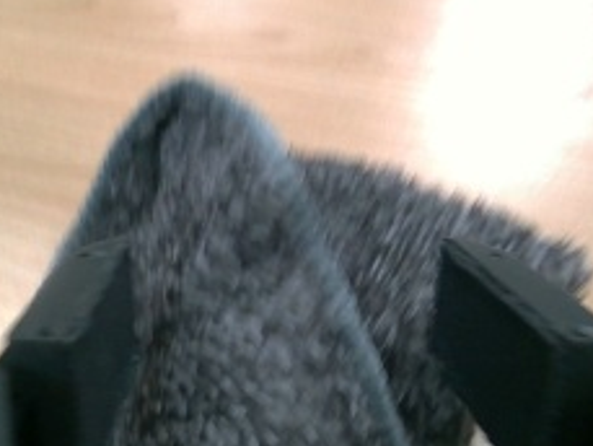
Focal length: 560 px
Q: So how far away from us is pixel column 148, row 286 in this picture? Use centimetres. Leave out the unit.
A: 15.2
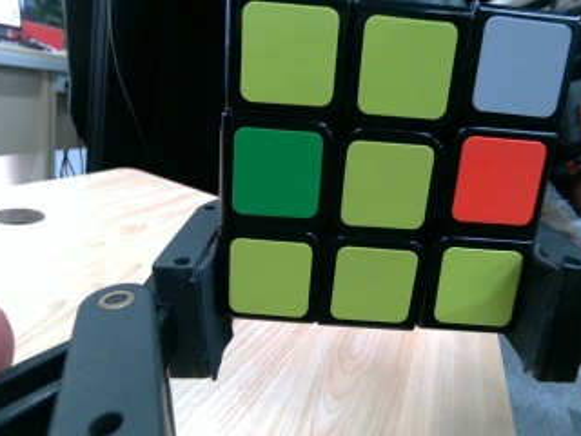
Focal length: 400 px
Q: So how far away from us is pixel column 529, row 318 in this picture? Use centimetres. Leave out the unit.
A: 7.8
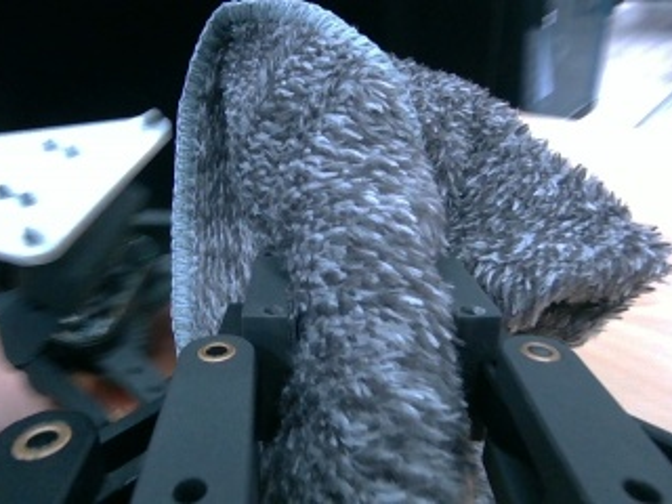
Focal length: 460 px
Q: So how far away from us is pixel column 532, row 328 in this picture? Use centimetres. Leave out the unit.
A: 10.6
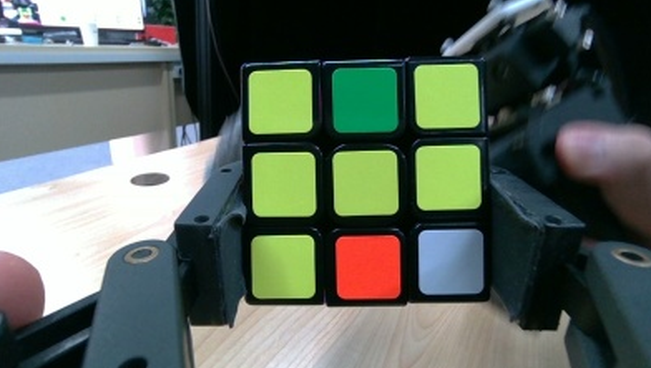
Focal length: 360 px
Q: So how far away from us is pixel column 82, row 14 in this picture? Use centimetres. Leave out the unit.
A: 167.4
